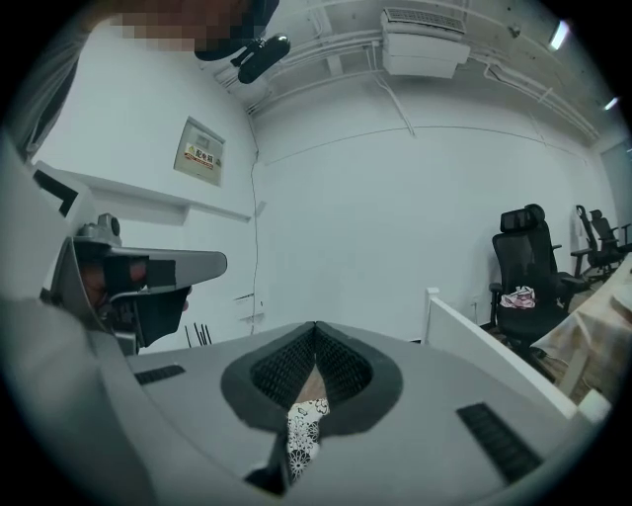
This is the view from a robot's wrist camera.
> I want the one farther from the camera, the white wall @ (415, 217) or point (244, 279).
Point (244, 279).
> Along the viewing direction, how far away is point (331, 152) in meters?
About 1.28 metres.
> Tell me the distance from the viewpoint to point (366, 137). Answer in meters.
About 1.18 metres.
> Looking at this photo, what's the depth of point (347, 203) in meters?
About 1.25 metres.
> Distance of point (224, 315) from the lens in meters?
About 1.04 metres.
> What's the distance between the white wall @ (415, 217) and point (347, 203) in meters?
About 0.59 metres.
